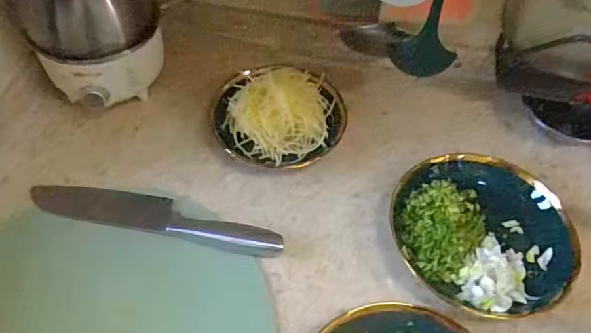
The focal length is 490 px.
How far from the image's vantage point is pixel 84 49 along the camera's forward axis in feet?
1.899

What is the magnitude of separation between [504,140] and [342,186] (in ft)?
0.750

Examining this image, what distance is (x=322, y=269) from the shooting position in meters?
0.528

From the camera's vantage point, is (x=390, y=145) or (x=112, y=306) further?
(x=390, y=145)

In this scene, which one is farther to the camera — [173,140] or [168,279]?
[173,140]

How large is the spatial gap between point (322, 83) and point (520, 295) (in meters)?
0.347

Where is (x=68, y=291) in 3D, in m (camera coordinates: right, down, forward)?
(-0.223, 0.123, 0.486)

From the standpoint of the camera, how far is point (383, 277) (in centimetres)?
54.0

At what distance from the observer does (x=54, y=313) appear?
1.559ft

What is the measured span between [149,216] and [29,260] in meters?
0.126

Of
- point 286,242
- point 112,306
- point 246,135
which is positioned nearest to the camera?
point 112,306

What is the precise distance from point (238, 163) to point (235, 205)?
0.058 meters

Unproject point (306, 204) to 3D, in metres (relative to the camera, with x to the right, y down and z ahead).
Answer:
(0.013, 0.045, 0.579)

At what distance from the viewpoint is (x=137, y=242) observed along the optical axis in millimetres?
513

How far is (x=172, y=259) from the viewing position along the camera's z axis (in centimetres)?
50.8

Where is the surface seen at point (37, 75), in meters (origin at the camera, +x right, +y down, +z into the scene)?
(-0.323, -0.114, 0.619)

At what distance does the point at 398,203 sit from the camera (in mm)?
555

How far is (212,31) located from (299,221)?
32.2 centimetres

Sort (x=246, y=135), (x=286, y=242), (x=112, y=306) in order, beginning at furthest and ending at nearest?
(x=246, y=135)
(x=286, y=242)
(x=112, y=306)

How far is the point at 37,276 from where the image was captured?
1.628ft

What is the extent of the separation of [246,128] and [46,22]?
25.4 centimetres

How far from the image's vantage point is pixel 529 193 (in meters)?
0.554
